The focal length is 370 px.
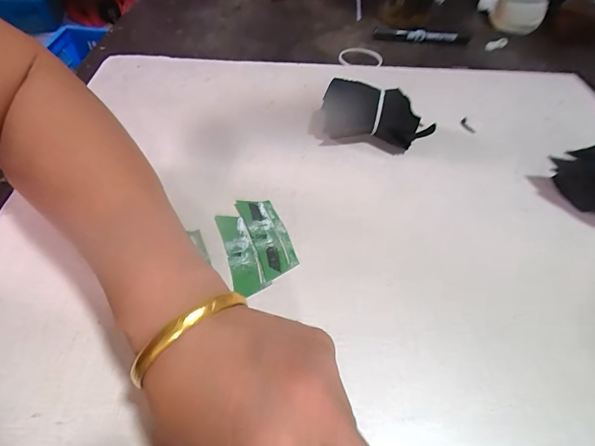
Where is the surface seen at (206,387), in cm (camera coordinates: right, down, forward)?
(-3.5, 6.3, 14.2)

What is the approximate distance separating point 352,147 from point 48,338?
282 mm

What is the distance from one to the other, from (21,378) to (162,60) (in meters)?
0.368

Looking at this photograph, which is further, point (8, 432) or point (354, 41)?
point (354, 41)

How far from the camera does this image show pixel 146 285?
6.74 inches

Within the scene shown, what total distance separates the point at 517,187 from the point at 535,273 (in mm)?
90

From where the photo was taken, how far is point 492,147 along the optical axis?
36.5 cm

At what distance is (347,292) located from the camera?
0.257 metres

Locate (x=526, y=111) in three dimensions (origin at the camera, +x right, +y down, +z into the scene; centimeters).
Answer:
(25.1, -12.2, 40.7)

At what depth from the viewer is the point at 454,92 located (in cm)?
42.0

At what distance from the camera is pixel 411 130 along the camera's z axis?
33.9cm

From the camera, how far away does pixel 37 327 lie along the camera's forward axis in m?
0.228

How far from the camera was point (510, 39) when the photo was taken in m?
0.517

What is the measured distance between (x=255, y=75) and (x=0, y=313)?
34.1 cm

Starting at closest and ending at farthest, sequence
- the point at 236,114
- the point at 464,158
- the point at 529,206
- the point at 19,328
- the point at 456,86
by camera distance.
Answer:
the point at 19,328 < the point at 529,206 < the point at 464,158 < the point at 236,114 < the point at 456,86

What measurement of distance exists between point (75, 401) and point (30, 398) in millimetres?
26

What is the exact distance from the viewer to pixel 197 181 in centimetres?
32.4

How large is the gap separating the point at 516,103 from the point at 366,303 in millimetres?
320

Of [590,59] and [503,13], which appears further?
[503,13]

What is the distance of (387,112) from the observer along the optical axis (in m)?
0.341

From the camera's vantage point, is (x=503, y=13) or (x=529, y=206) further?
(x=503, y=13)

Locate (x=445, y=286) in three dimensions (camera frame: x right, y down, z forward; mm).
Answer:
(105, 45, 263)

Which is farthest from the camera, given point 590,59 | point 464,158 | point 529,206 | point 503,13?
point 503,13
